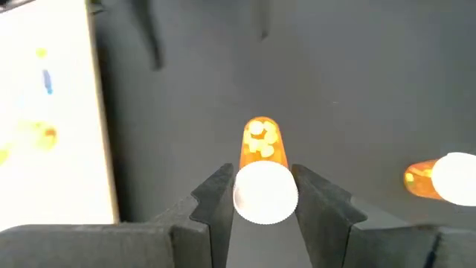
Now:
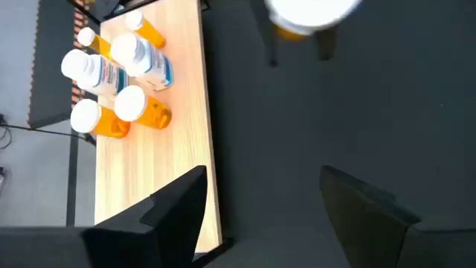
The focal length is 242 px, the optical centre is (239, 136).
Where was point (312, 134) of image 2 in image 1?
[218, 140]
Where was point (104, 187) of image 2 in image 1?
out of view
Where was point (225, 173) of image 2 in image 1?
[132, 190]
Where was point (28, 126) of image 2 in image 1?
out of view
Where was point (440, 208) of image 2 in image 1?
hidden
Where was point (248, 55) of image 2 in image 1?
[150, 60]
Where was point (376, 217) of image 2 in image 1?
on the gripper
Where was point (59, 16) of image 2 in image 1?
out of view
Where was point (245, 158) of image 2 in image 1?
[152, 172]
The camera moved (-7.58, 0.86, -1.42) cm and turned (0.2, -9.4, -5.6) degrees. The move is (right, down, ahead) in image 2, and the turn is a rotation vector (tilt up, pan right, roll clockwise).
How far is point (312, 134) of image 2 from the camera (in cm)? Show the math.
Same point in image 1: (218, 140)
Lens distortion: small
Without the rotation = (218, 140) rotated by (-0.2, 9.4, 5.6) degrees = (257, 141)
Disparity in x = 257 − 312 = -55 px
Pixels from centre = 257 − 239 = 18 px
Depth = (focal length × move right − pixels from centre × move ahead) ÷ disparity = (242 × (-7.58) − 18 × (-1.42)) ÷ (-55) = (-1834.36 − (-25.56)) ÷ (-55) = -1808.8 ÷ (-55) = 32.9 cm
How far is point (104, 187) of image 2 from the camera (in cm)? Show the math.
Same point in image 1: out of view, so can't triangulate
Depth ≈ 36.0 cm
